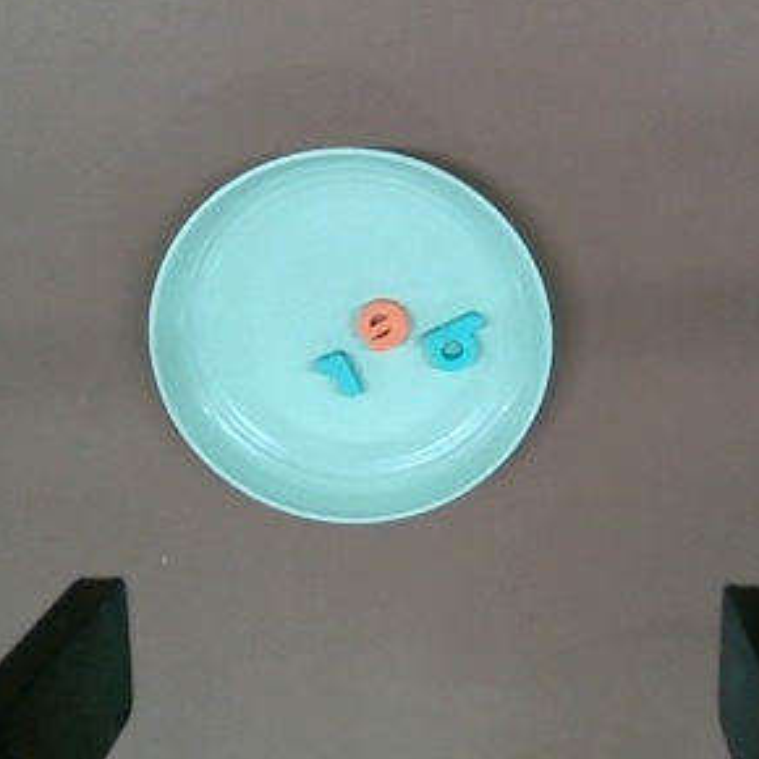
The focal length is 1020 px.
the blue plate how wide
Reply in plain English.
The width across the blue plate works out to 19.8cm.
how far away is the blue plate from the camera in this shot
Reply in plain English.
The depth at the blue plate is 52.0cm.
